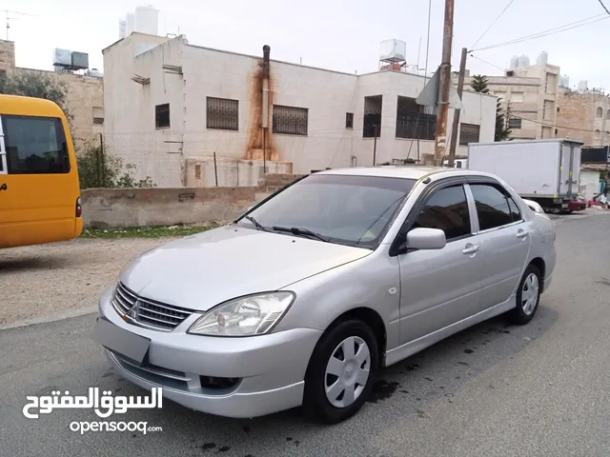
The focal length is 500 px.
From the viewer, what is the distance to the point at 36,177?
6.88 meters

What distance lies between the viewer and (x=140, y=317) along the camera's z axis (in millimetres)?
2941

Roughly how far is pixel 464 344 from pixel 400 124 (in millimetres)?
20486

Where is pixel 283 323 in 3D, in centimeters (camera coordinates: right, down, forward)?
(-12, 52, 275)

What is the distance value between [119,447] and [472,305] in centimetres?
292

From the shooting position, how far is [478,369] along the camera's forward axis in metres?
4.07

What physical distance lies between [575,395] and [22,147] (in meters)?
7.05

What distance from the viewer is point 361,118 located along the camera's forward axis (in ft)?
77.6

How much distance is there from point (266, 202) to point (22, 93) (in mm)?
26726

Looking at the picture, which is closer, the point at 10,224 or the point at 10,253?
the point at 10,224

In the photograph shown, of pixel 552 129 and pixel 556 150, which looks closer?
pixel 556 150

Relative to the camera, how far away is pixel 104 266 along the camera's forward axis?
748 centimetres

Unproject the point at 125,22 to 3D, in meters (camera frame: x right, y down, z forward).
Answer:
(-11.44, -13.13, 31.70)

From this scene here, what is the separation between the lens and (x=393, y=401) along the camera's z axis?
3479 mm

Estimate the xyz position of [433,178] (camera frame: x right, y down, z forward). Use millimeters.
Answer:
(1055, -412, 4098)

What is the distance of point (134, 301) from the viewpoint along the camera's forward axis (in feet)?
9.93

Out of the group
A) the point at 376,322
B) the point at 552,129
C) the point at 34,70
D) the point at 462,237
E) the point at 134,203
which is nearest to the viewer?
the point at 376,322

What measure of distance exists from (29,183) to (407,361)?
560 centimetres

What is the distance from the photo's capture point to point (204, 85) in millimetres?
18922

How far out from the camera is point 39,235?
698cm

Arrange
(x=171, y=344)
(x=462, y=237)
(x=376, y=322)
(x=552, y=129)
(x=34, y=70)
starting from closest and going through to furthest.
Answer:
(x=171, y=344), (x=376, y=322), (x=462, y=237), (x=34, y=70), (x=552, y=129)

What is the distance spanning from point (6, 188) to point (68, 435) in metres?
4.79

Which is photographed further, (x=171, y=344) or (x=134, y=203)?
(x=134, y=203)
